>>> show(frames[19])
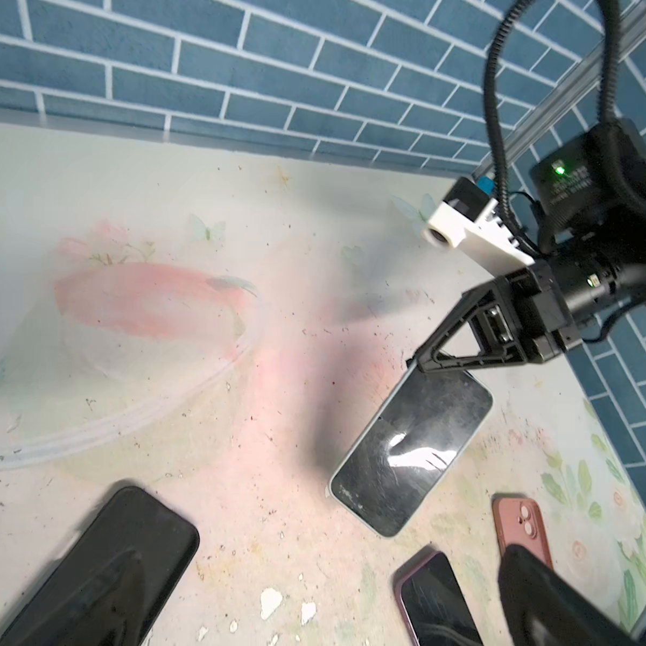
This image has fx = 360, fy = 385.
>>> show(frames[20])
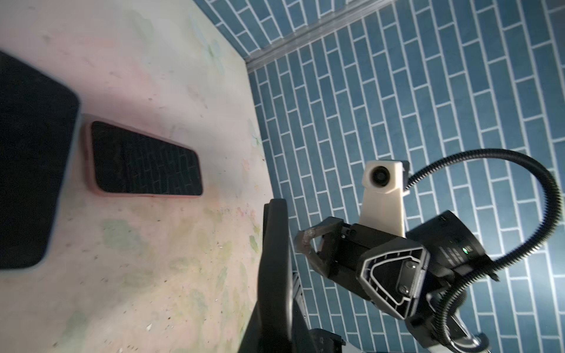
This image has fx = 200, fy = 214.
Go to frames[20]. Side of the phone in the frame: left.
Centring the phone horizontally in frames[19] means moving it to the left.
